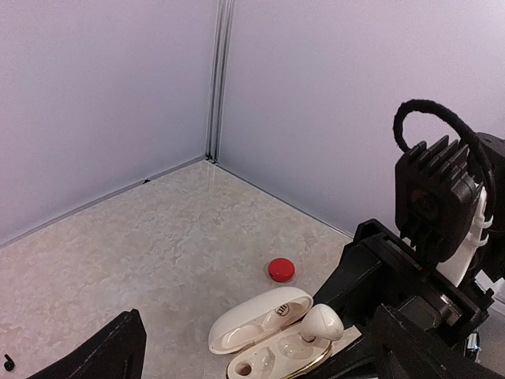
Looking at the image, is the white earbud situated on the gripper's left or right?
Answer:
right
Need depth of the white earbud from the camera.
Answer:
10.4cm
